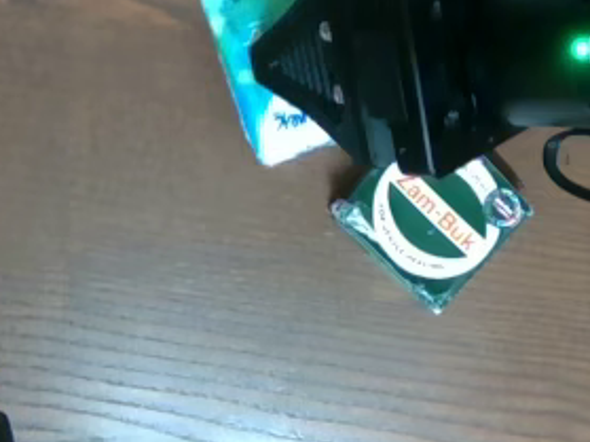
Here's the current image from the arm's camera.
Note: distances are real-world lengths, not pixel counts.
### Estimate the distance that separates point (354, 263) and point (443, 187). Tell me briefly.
Best guess: 5.4 cm.

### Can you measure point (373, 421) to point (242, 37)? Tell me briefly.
Around 17.8 cm, point to point.

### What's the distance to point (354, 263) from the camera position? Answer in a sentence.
Its depth is about 31.0 cm.

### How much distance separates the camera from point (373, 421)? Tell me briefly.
Looks like 31.2 cm.

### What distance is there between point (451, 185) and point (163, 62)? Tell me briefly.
roughly 13.6 cm

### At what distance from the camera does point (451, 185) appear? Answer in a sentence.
The depth is 28.7 cm.

